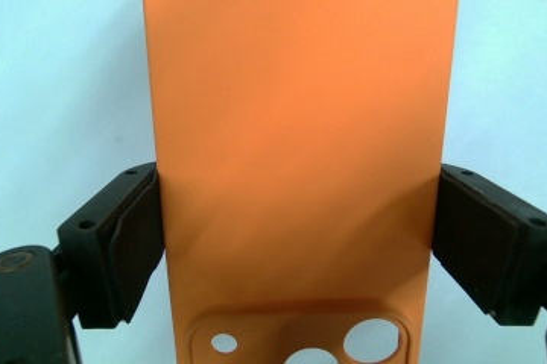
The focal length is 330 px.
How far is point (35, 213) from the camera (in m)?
0.148
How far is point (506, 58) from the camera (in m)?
0.149
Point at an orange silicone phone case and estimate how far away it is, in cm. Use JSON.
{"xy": [300, 84], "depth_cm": 7.5}
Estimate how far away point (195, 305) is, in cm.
8.7
